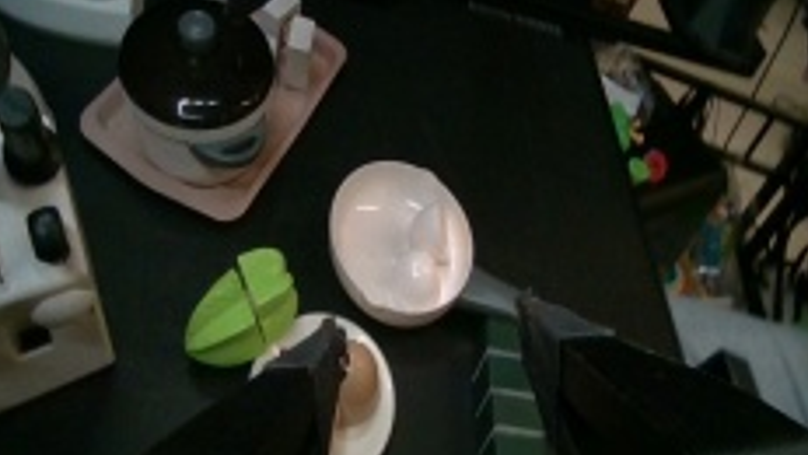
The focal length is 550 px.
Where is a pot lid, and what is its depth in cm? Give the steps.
Pixel: (183, 64)
Endpoints: (120, 64), (274, 64)
Size in pixels = 274 - 120 = 154 px
Actual size ≈ 10.3 cm
Depth = focal length * actual size / size in pixels = 550 * 10.3 / 154 = 36.8 cm
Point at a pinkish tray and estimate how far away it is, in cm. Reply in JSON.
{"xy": [106, 120], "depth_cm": 42.3}
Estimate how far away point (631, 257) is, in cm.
51.9
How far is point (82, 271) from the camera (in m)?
0.259
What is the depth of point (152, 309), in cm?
36.8
